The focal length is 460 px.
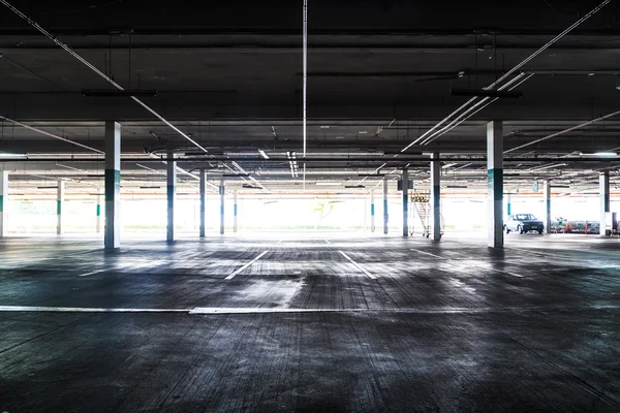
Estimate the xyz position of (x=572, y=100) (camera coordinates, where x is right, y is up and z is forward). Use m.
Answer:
(11.75, 4.73, 20.61)

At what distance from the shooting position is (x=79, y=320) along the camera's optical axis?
6.16 meters

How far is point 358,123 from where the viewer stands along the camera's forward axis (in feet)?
78.7

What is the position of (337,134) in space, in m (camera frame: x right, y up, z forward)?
(1.64, 4.31, 27.67)

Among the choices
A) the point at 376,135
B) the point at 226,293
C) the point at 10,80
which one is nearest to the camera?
the point at 226,293

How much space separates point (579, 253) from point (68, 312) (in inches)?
725

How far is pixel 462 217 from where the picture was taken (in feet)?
232

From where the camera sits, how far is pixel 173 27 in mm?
11750

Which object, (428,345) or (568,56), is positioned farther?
(568,56)

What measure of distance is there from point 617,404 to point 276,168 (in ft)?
122

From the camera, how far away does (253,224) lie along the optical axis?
71.6m

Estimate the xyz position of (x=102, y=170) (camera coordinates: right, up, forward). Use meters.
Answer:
(-19.96, 3.44, 44.44)

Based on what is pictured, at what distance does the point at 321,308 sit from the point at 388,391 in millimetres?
3500

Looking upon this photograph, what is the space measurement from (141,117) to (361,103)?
10180 millimetres

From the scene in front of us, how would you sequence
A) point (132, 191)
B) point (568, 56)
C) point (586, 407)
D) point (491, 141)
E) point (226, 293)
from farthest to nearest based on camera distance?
point (132, 191) → point (491, 141) → point (568, 56) → point (226, 293) → point (586, 407)

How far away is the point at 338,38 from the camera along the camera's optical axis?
1248 cm

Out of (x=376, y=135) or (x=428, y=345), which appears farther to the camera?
(x=376, y=135)

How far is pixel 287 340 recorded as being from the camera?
5109 mm

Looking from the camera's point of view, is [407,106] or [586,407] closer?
[586,407]

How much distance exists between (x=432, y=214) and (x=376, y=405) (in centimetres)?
3226

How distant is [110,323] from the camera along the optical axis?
5.98 meters

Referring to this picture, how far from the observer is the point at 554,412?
124 inches

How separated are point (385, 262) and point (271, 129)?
14.0 metres
